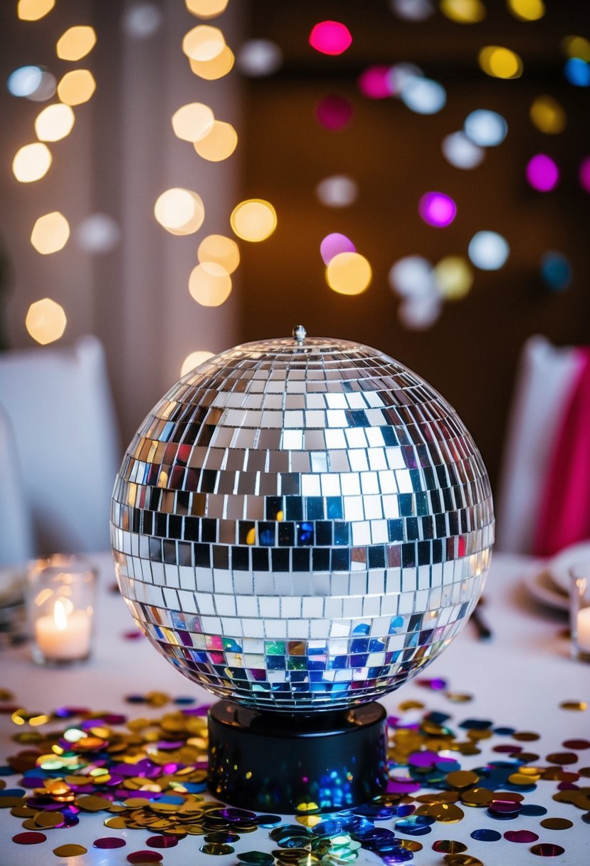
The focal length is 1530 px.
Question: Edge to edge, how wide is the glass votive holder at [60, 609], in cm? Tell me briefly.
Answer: For the glass votive holder at [60, 609], the width is 4.7 cm.

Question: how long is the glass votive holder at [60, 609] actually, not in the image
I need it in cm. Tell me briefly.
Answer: Along its longest axis, the glass votive holder at [60, 609] measures 7.7 cm.

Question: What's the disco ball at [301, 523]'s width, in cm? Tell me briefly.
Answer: The estimated width of the disco ball at [301, 523] is 19.9 cm.

